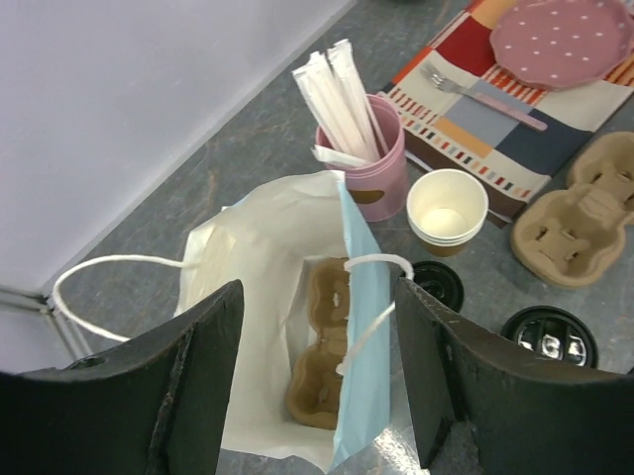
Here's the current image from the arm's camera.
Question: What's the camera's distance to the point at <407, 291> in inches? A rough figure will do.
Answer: The point at <407, 291> sits about 5 inches away.

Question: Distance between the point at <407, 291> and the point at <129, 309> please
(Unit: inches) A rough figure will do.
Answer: Somewhere around 24 inches.

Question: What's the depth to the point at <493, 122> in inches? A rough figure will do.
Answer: 23 inches.

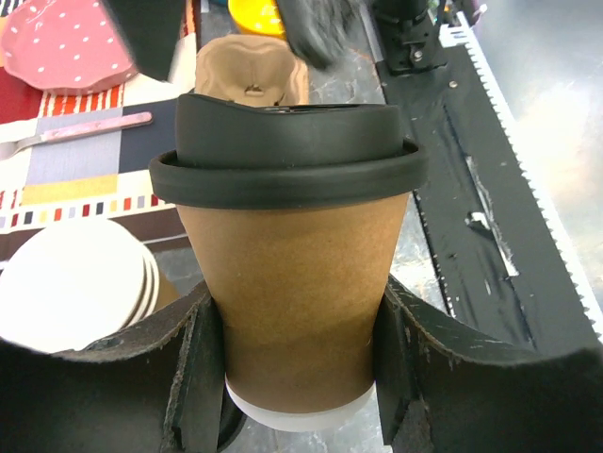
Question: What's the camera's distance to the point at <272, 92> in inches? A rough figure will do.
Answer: The point at <272, 92> sits about 15 inches away.

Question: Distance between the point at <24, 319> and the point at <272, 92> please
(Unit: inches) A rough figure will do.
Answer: Somewhere around 11 inches.

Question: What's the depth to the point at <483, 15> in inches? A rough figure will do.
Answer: 18 inches.

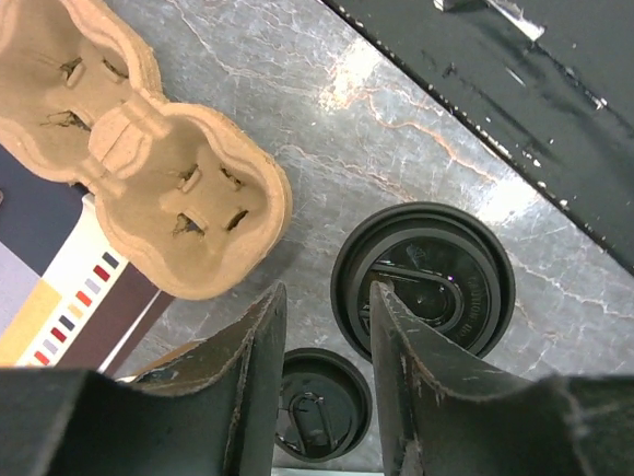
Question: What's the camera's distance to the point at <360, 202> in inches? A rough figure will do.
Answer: The point at <360, 202> sits about 12 inches away.

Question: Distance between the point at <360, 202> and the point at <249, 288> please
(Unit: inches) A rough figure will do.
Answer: Somewhere around 4 inches.

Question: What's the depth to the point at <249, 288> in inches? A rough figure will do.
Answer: 13 inches.

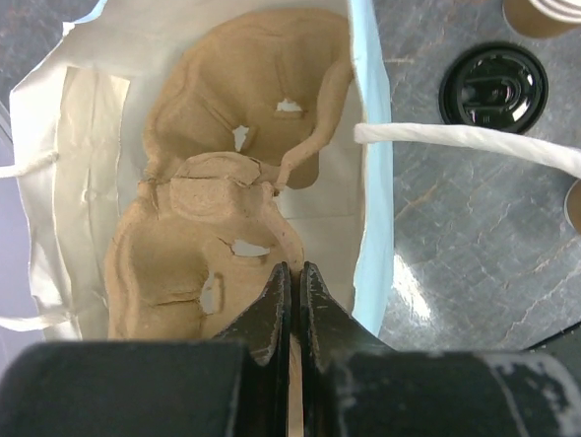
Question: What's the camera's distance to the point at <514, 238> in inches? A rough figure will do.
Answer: The point at <514, 238> sits about 14 inches away.

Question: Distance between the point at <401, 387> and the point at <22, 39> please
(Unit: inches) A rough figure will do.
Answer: Somewhere around 23 inches.

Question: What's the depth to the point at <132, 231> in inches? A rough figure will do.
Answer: 6 inches.

